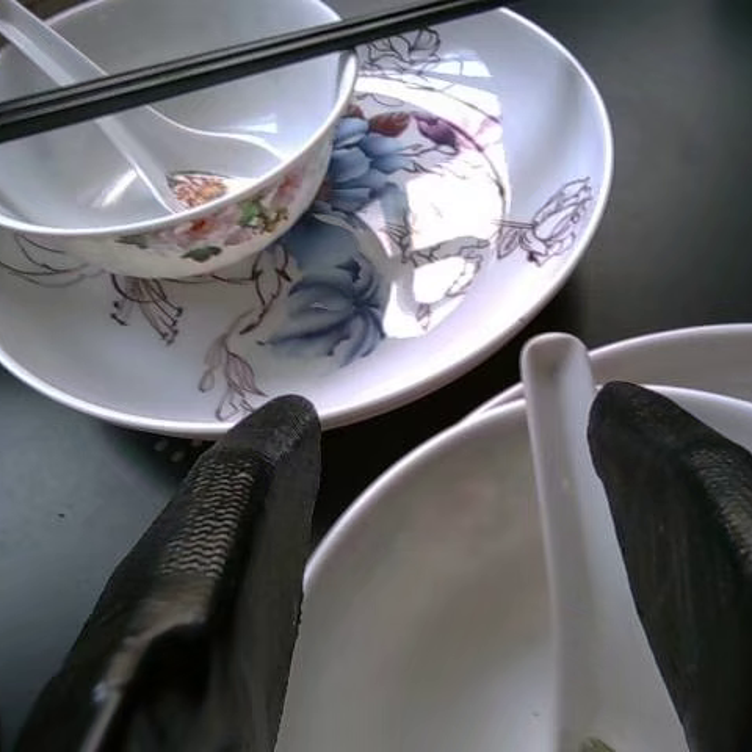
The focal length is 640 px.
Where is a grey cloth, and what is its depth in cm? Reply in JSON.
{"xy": [191, 572], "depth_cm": 6.0}
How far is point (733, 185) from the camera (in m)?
0.232
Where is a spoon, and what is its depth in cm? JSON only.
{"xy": [188, 165], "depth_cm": 23.2}
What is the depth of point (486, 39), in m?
0.242
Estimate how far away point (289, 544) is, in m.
0.079
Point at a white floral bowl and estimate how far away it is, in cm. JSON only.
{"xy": [289, 108], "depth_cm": 22.8}
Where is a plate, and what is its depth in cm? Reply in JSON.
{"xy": [456, 210], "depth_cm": 22.8}
